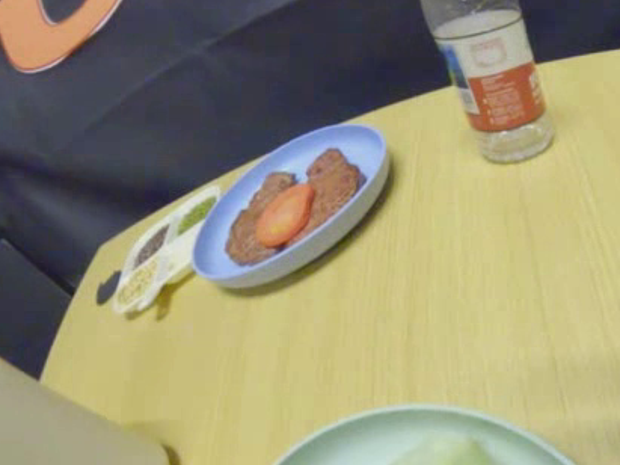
The straight-line distance between the surface at 564,227 and the surface at 551,55 is 0.44 meters.
The straight-line distance between the surface at 240,275 and the surface at 389,334 is 0.15 meters.
The straight-line distance between the surface at 275,443 and the surface at 225,261 is 0.22 meters.
